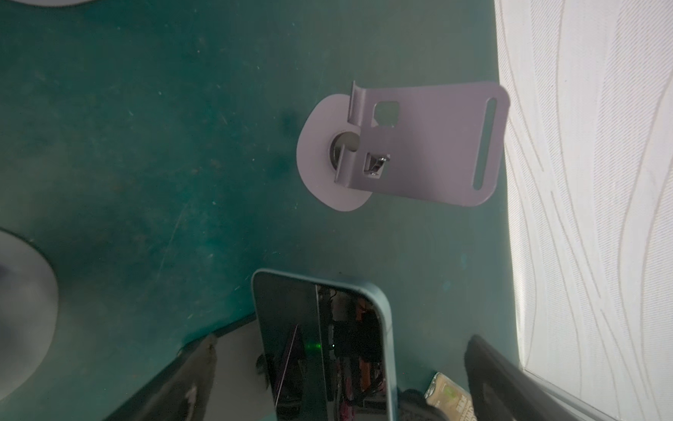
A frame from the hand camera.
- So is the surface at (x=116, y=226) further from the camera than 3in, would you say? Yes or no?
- yes
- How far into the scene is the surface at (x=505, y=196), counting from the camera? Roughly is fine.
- about 15in
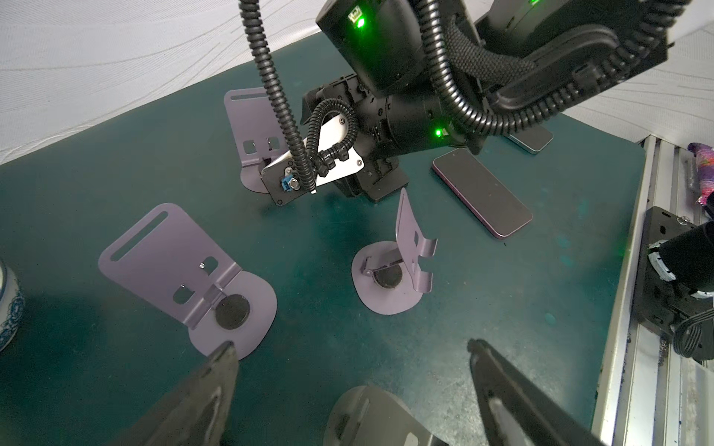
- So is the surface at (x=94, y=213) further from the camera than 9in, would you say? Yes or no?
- yes
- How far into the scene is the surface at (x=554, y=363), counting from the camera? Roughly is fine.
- about 10in
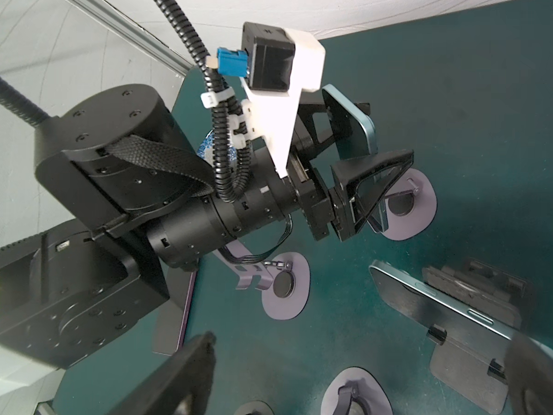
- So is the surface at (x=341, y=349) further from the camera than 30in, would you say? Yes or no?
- no
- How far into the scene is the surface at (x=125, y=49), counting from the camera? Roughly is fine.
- about 31in
